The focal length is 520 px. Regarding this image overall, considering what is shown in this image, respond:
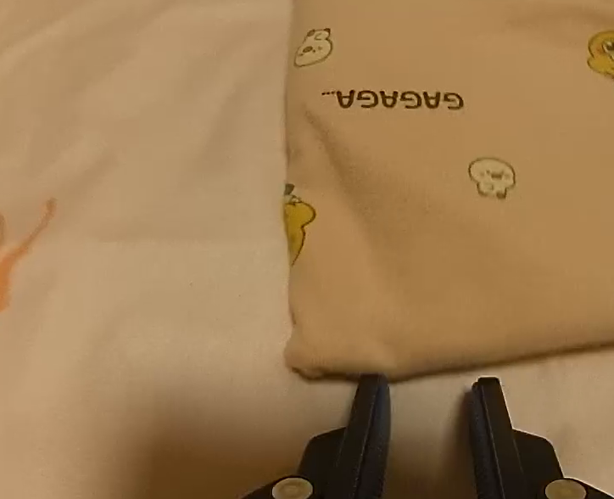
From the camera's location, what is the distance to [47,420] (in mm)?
116

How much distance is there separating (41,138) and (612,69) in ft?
0.647

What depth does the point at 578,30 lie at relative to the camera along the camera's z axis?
0.462 ft

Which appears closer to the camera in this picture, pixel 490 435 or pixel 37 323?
pixel 490 435

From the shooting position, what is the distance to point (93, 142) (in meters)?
0.167

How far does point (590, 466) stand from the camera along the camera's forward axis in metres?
0.097

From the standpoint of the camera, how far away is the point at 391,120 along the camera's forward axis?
5.33 inches

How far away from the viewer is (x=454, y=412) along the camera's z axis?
110mm

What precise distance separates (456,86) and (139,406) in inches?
4.63

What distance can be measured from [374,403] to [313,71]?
0.305 ft

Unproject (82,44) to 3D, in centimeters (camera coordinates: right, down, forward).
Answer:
(-10.4, -8.8, 20.4)

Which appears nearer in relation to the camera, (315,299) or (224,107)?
(315,299)

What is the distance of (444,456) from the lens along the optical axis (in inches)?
4.15

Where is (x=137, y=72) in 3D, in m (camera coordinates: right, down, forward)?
(-0.069, -0.067, 0.188)

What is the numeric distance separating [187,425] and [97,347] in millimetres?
33

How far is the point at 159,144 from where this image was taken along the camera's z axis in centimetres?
16.4

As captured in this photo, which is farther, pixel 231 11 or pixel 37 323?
pixel 231 11

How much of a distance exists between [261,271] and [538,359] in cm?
7.2

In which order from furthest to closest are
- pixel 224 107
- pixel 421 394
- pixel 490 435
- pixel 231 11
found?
pixel 231 11
pixel 224 107
pixel 421 394
pixel 490 435

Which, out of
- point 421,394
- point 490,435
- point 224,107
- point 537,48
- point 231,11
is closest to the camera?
point 490,435

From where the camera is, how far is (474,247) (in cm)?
12.3

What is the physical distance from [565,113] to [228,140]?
0.102 meters

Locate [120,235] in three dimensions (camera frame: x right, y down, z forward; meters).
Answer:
(-0.054, -0.004, 0.144)
